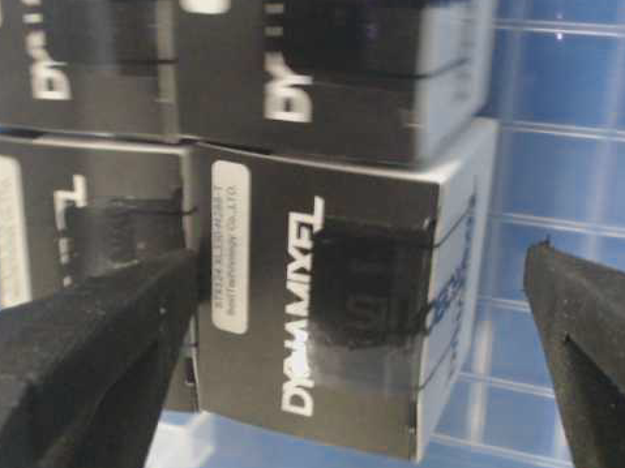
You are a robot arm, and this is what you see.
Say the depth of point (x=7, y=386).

About 0.090 meters from the camera.

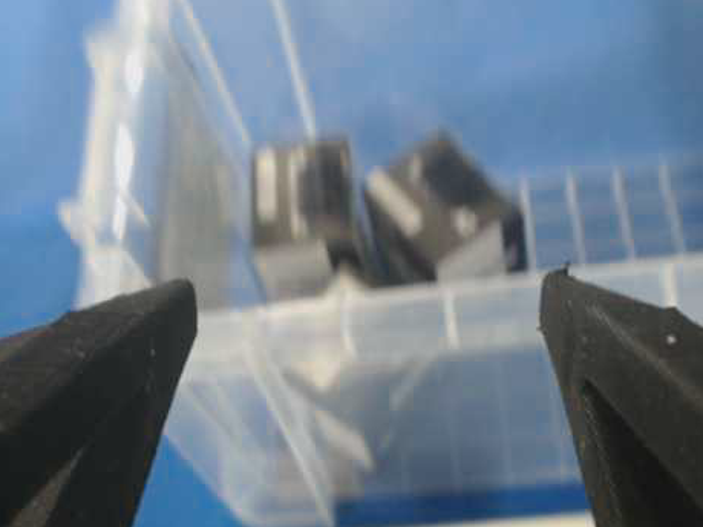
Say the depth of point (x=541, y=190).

About 0.485 meters from the camera.

